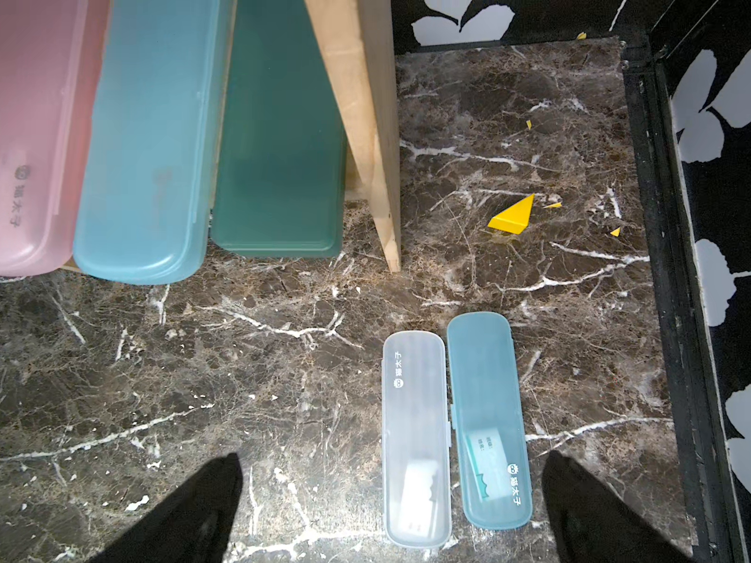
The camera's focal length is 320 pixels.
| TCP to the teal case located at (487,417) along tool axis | 19.6 cm |
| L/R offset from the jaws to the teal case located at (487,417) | Right by 11.0 cm |
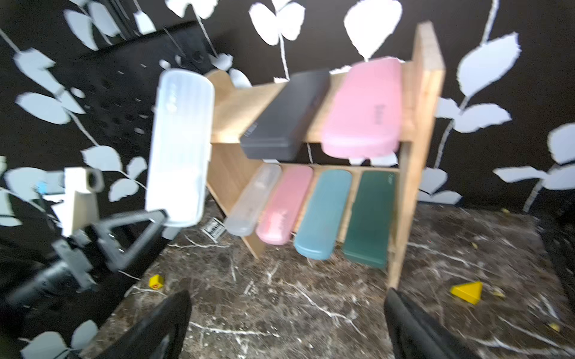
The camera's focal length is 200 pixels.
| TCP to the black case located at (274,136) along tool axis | 14.9 cm |
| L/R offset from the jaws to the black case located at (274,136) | Left by 1.3 cm |
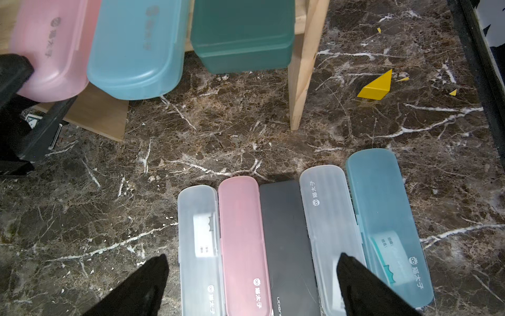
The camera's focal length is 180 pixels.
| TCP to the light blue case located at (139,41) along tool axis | 9.5 cm |
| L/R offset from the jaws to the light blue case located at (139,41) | Left by 8.5 cm |
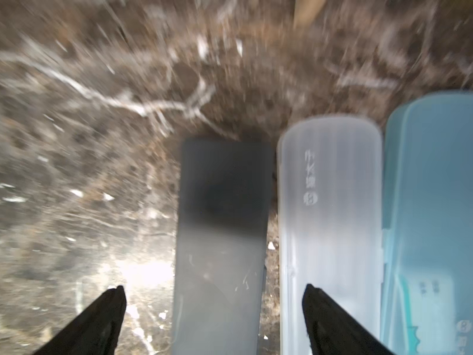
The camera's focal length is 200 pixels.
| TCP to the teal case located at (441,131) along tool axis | 9.1 cm |
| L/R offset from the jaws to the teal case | Right by 17.5 cm |
